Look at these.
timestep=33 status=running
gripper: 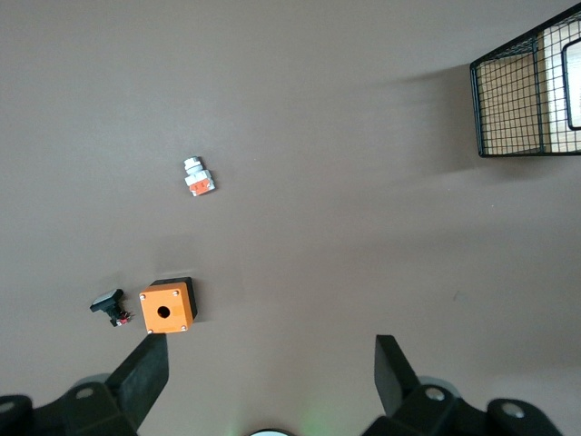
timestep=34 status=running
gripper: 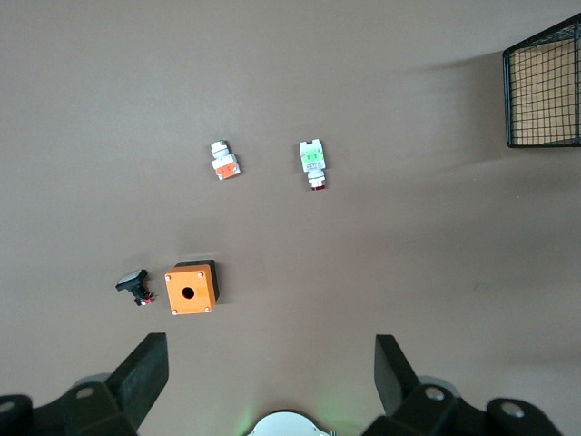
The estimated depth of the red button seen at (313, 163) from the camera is 589 millimeters.
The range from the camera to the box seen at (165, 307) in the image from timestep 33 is 607 millimeters.
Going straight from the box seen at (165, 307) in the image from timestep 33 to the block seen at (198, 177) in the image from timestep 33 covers 231 millimeters.
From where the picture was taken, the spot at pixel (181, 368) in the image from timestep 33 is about 686 millimeters away.
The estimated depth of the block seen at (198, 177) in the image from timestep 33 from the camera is 590 millimeters.
